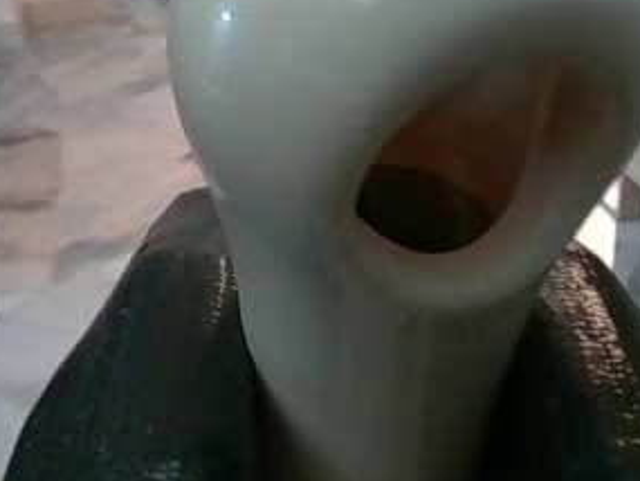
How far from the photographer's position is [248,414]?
6.8 centimetres

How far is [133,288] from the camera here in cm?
7.3

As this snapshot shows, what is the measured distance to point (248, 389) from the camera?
68 mm

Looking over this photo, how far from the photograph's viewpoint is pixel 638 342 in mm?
73

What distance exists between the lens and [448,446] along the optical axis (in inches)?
2.78

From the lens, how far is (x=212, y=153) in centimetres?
5.7

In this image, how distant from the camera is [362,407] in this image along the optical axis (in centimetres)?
6.5

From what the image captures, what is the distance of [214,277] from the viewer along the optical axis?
69mm
